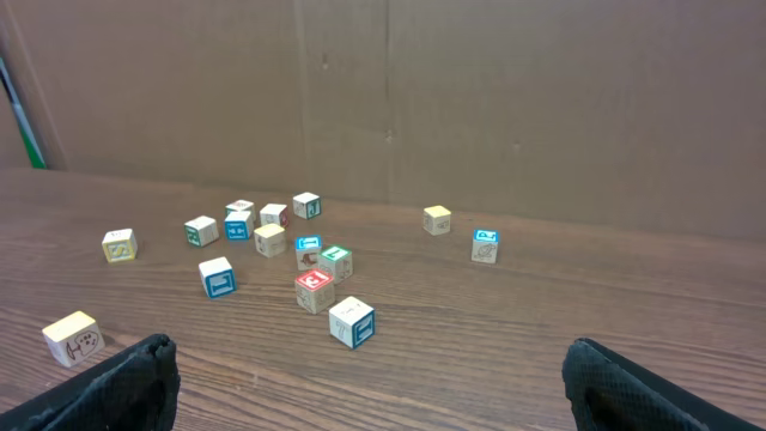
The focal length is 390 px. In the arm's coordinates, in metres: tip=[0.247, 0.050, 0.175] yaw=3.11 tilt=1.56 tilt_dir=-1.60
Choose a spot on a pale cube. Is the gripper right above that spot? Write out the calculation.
Pale cube: at (217, 273)
Where the gripper would land: below the image
Error right in the image ~ -0.178 m
Error up in the image ~ 0.278 m
Image right, in the arm's axes = (cos(yaw), sin(yaw)) = (cos(3.11), sin(3.11)) = (-1.000, 0.032)
Image up, in the arm's axes = (-sin(yaw), cos(yaw)) = (-0.032, -1.000)
Move = error right * image right + error up * image up = -0.178 * (-1.000, 0.032) + 0.278 * (-0.032, -1.000) = (0.169, -0.284) m
Target = tip + move = (0.247, 0.050) + (0.169, -0.284) = (0.416, -0.234) m
Length of the move = sqrt(0.169**2 + (-0.284)**2) = 0.330 m
Lined up (within 0.02 m)? 0.330 >= 0.02, so no
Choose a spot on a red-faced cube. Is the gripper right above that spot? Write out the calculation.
Red-faced cube: at (315, 285)
Where the gripper would land: below the image
Error right in the image ~ -0.068 m
Error up in the image ~ 0.254 m
Image right, in the arm's axes = (cos(yaw), sin(yaw)) = (cos(3.11), sin(3.11)) = (-1.000, 0.032)
Image up, in the arm's axes = (-sin(yaw), cos(yaw)) = (-0.032, -1.000)
Move = error right * image right + error up * image up = -0.068 * (-1.000, 0.032) + 0.254 * (-0.032, -1.000) = (0.060, -0.256) m
Target = tip + move = (0.247, 0.050) + (0.060, -0.256) = (0.307, -0.206) m
Length of the move = sqrt(0.060**2 + (-0.256)**2) = 0.263 m
Lined up (within 0.02 m)? 0.263 >= 0.02, so no
